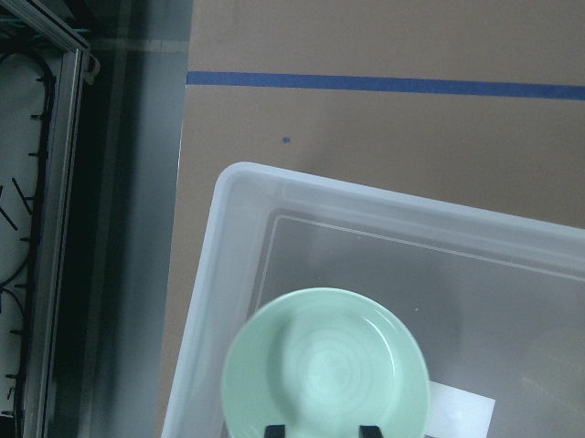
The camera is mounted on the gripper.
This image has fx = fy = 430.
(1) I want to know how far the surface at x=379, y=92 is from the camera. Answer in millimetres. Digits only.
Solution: 302
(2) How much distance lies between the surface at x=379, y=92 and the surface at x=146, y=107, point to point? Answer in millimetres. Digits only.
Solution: 1030
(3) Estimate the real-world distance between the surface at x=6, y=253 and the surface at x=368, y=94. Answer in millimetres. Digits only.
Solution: 1158
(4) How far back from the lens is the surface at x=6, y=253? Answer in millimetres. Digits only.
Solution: 1115
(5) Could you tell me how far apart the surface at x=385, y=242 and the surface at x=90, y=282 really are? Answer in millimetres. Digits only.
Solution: 1077
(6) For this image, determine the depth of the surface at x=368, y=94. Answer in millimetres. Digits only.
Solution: 303
